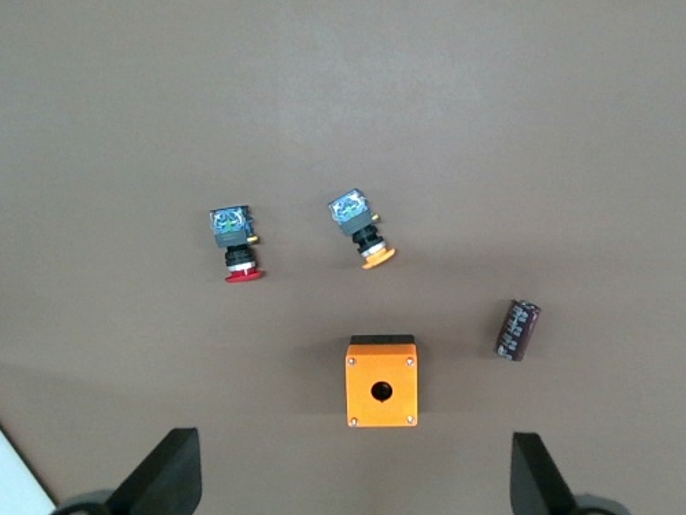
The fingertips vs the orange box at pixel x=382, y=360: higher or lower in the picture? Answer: lower
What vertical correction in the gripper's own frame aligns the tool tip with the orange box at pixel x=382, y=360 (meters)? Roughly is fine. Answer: down 0.09 m
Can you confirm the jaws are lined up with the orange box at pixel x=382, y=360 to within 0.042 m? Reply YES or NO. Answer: NO
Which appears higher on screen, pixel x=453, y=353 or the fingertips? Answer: pixel x=453, y=353
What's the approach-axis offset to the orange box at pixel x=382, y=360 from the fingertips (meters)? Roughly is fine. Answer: 0.37 m
